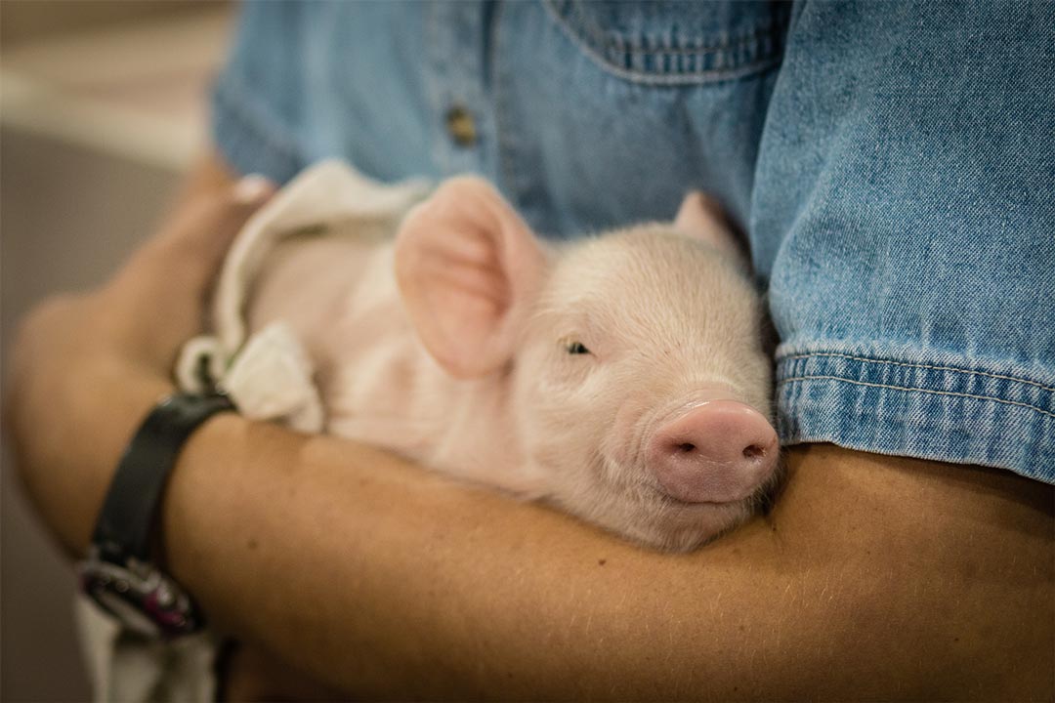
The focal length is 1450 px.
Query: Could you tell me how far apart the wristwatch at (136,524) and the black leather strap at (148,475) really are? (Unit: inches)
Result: 0.6 in.
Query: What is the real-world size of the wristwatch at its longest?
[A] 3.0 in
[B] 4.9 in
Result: [A] 3.0 in
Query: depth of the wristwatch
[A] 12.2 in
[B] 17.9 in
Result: [B] 17.9 in
